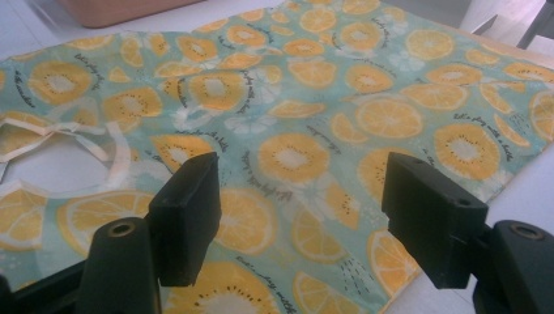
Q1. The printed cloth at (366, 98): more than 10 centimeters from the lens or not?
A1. yes

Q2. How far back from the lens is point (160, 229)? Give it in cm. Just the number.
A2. 7.1

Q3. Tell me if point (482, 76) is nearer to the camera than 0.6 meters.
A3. yes

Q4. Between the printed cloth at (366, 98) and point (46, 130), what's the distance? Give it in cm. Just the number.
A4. 26.1

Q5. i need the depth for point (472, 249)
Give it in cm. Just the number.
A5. 7.0

